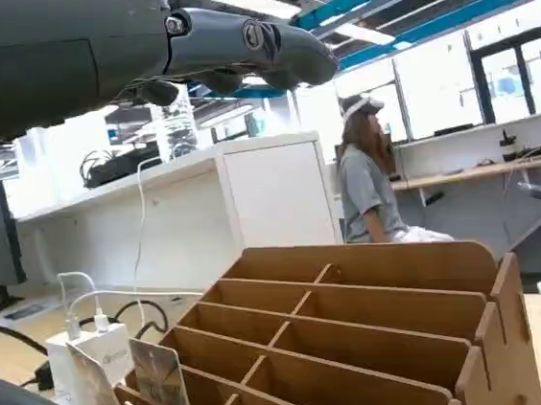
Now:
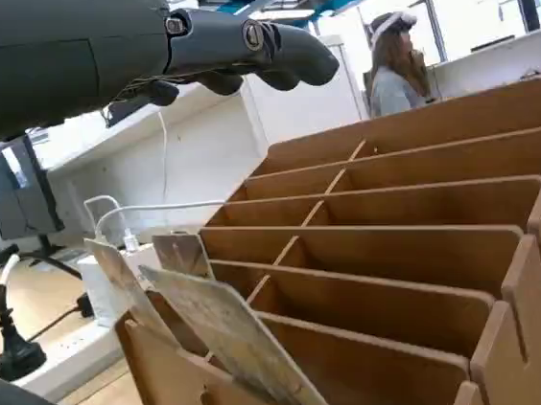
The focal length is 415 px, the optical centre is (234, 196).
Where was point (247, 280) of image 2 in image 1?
[217, 392]
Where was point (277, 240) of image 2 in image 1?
[246, 353]
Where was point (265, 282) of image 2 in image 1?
[232, 402]
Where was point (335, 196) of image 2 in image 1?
[300, 319]
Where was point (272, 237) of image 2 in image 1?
[241, 352]
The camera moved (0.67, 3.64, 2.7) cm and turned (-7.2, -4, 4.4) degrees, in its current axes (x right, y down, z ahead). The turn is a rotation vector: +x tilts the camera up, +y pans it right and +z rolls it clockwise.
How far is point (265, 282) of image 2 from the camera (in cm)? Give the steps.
In image 1: (232, 402)
Lens distortion: small
With the camera's turn undone = (232, 402) rotated by (7.2, 4, -4.4) degrees = (274, 340)
Parallax in y = 340 − 282 = 58 px
Pixels from centre = 340 − 196 = 144 px
Depth = (focal length × move down − pixels from centre × move ahead) ÷ parallax = (415 × 3.64 − 144 × 2.7) ÷ 58 = (1510.6 − 388.8) ÷ 58 = 1121.8 ÷ 58 = 19.3 cm
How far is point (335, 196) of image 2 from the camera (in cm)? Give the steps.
In image 1: (300, 319)
Lens distortion: small
With the camera's turn undone = (300, 319) rotated by (7.2, 4, -4.4) degrees = (335, 259)
Parallax in y = 259 − 196 = 63 px
Pixels from centre = 259 − 196 = 63 px
Depth = (focal length × move down − pixels from centre × move ahead) ÷ parallax = (415 × 3.64 − 63 × 2.7) ÷ 63 = (1510.6 − 170.1) ÷ 63 = 1340.5 ÷ 63 = 21.3 cm
